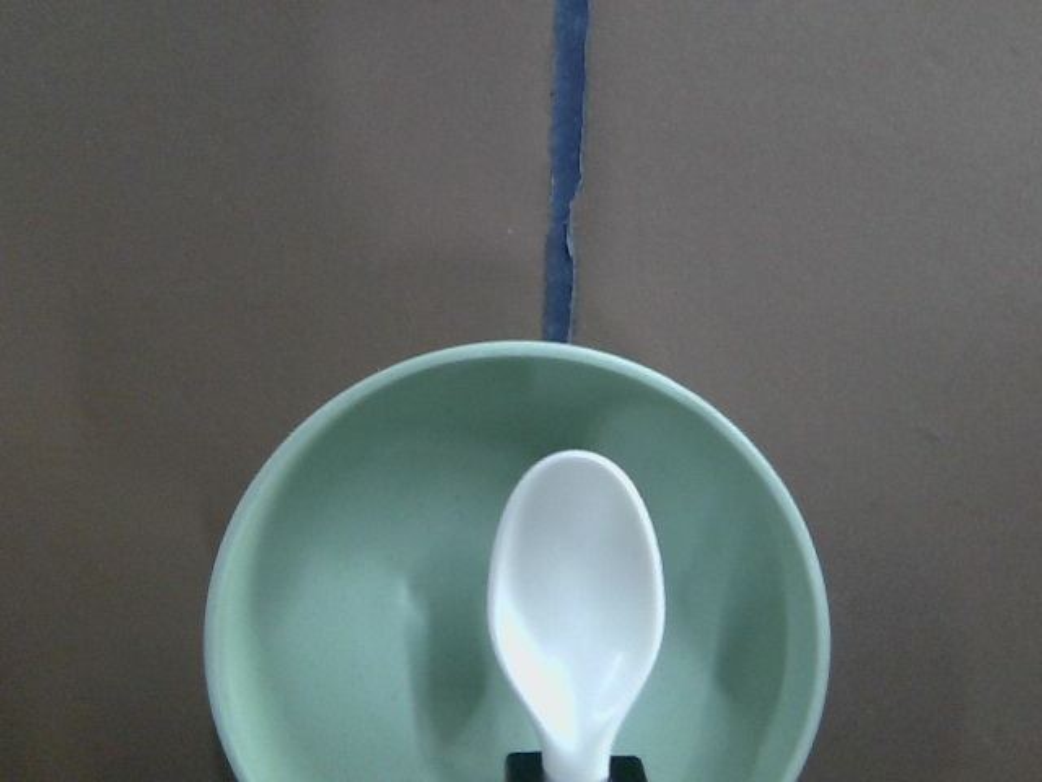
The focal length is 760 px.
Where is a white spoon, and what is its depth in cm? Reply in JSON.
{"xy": [577, 595], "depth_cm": 15.5}
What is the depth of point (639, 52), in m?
0.21
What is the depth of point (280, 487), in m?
0.16
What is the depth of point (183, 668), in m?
0.23
